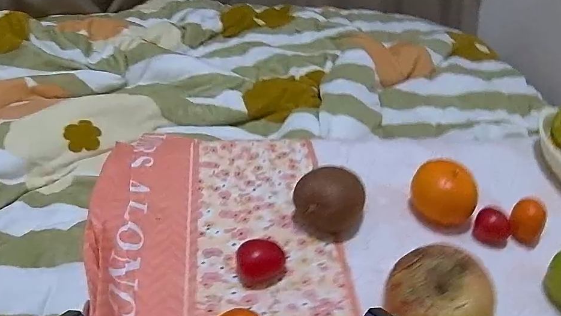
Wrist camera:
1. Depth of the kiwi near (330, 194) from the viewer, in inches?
12.8 in
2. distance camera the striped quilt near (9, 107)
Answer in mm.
798 mm
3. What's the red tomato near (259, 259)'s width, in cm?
3.4 cm
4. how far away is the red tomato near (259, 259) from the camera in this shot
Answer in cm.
29.8 cm
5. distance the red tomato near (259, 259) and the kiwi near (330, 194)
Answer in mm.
75 mm
